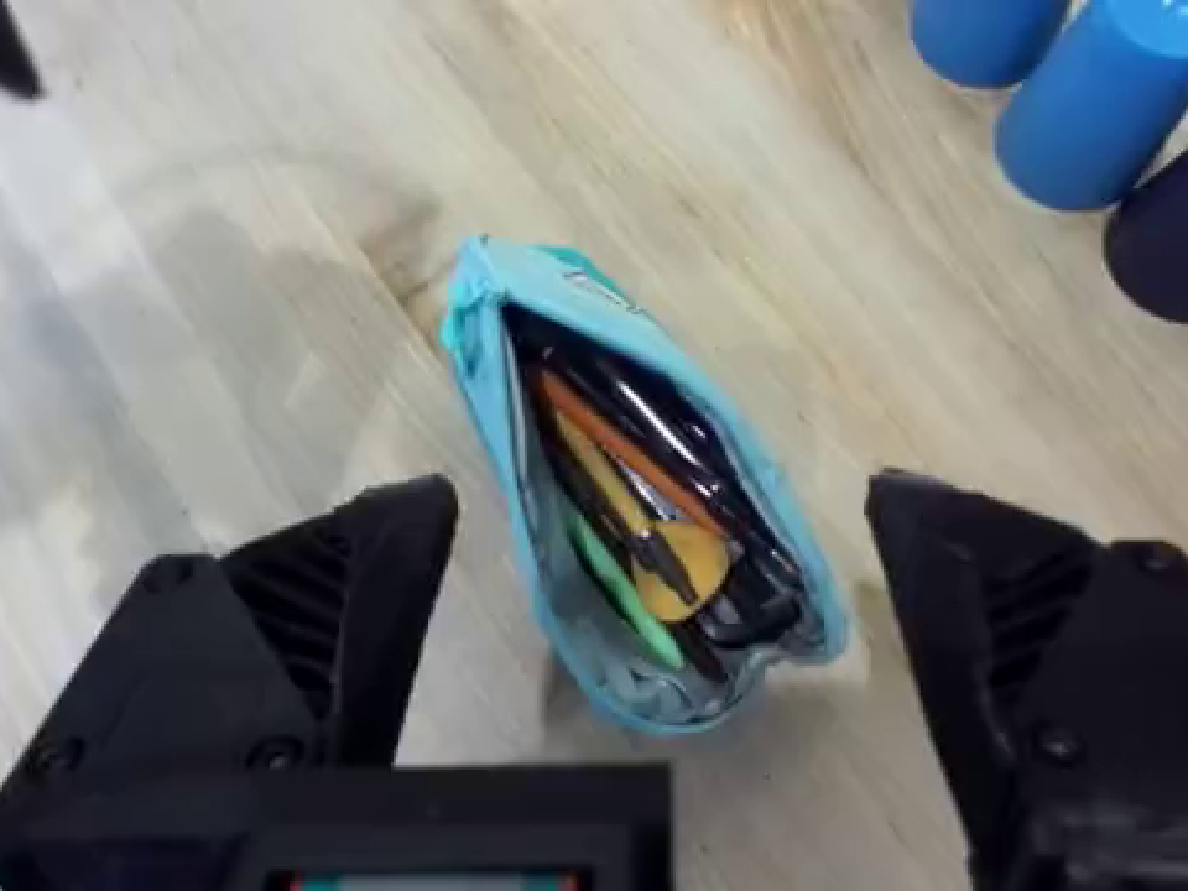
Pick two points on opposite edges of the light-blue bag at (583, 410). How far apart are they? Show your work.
Actual size ≈ 21.7 cm
Edge pixels: (489, 238), (742, 698)
Apparent size = √((742 − 489)² + (698 − 238)²) = 525 px
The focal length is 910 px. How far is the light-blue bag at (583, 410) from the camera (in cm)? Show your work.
Distance = focal length × actual size / apparent size = 910 × 21.7 / 525 = 37.6 cm
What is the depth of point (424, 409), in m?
0.437
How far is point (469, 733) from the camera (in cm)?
39.9
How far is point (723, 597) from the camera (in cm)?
37.8
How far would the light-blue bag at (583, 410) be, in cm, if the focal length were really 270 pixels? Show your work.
Distance = focal length × actual size / apparent size = 270 × 21.7 / 525 = 11.2 cm
